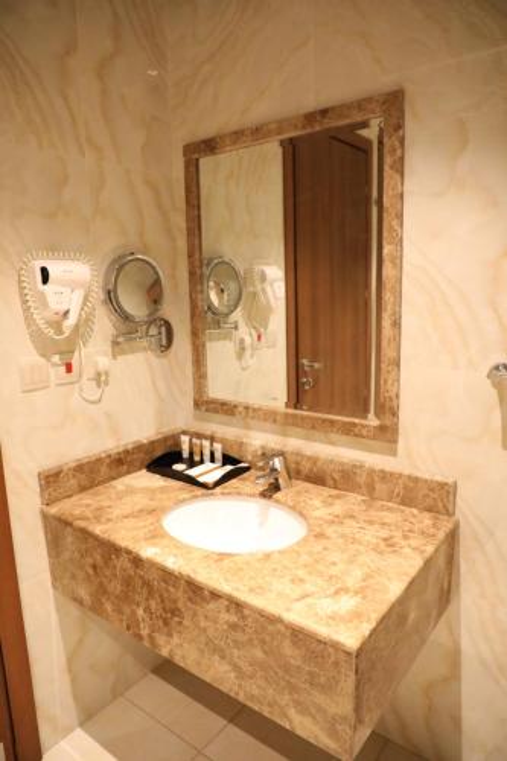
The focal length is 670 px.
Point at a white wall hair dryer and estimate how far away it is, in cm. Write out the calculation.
Pixel: (57, 291)
Endpoints: (54, 253), (63, 337)
Size in pixels = √((63 − 54)² + (337 − 253)²) = 84 px
True size ≈ 20.3 cm
Depth = focal length × true size ÷ size in pixels = 670 × 20.3 ÷ 84 = 161.9 cm
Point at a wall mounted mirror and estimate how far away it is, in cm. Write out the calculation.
Pixel: (300, 268)
Endpoints: (294, 423), (306, 116)
Size in pixels = √((306 − 294)² + (423 − 116)²) = 307 px
True size ≈ 79.5 cm
Depth = focal length × true size ÷ size in pixels = 670 × 79.5 ÷ 307 = 173.5 cm
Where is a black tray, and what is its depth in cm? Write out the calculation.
Pixel: (177, 475)
Endpoints: (146, 466), (245, 472)
Size in pixels = √((245 − 146)² + (472 − 466)²) = 99 px
True size ≈ 28.4 cm
Depth = focal length × true size ÷ size in pixels = 670 × 28.4 ÷ 99 = 192.2 cm
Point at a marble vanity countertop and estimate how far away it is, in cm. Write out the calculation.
Pixel: (291, 576)
Endpoints: (44, 509), (416, 573)
Size in pixels = √((416 − 44)² + (573 − 509)²) = 377 px
True size ≈ 79.8 cm
Depth = focal length × true size ÷ size in pixels = 670 × 79.8 ÷ 377 = 141.8 cm
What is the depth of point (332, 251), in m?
1.676
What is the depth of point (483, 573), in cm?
156.9
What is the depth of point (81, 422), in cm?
177.3
